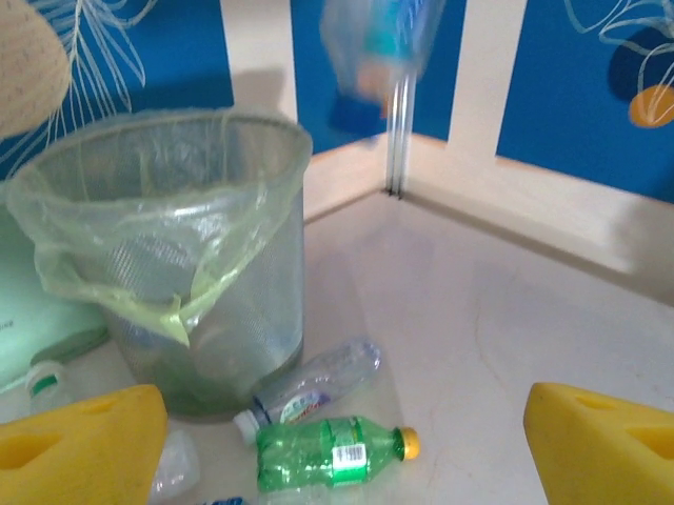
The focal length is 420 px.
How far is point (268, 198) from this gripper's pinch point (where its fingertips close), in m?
0.253

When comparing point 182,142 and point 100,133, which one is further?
point 182,142

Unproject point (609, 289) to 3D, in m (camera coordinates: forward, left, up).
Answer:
(0.655, -0.433, -0.060)

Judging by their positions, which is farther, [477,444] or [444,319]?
[444,319]

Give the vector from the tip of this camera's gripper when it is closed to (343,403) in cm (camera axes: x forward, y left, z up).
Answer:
(39.2, -0.6, -14.3)

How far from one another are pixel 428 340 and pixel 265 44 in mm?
521

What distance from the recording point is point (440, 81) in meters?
0.841

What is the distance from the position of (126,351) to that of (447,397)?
0.363 meters

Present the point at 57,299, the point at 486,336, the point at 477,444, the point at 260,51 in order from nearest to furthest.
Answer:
1. the point at 477,444
2. the point at 57,299
3. the point at 486,336
4. the point at 260,51

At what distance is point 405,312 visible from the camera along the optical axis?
0.617 meters

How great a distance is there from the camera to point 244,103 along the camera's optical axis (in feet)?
2.217

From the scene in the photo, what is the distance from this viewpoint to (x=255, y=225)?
1.091ft

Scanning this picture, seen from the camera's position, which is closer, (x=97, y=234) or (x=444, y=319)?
(x=97, y=234)

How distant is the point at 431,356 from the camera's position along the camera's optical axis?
0.546 metres

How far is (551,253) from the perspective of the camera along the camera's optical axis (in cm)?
78.0

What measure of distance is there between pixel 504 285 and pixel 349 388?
0.339 m

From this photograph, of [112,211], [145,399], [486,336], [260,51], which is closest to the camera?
[145,399]

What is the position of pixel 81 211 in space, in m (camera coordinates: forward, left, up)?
(0.290, 0.181, 0.028)

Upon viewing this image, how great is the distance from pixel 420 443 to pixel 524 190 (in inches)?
21.86

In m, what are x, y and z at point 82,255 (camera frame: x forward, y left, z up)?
(0.301, 0.187, -0.002)

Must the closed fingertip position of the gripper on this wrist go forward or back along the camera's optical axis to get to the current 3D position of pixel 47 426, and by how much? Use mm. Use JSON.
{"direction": "back", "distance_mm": 21}

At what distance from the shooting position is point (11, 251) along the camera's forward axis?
1.475 feet

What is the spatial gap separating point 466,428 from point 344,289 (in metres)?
0.283

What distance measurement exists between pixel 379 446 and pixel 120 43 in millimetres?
568

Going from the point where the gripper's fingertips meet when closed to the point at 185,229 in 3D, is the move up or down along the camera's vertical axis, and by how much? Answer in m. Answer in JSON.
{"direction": "up", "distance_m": 0.050}

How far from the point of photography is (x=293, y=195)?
363 mm

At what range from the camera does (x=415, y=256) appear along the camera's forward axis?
747 millimetres
